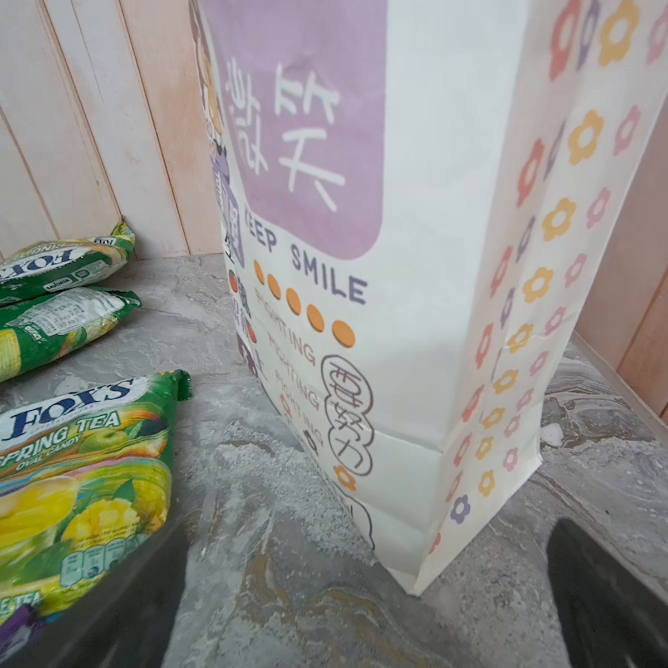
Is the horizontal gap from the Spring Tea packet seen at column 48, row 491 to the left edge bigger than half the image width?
No

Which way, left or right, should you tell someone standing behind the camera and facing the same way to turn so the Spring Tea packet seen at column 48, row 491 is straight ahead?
Left

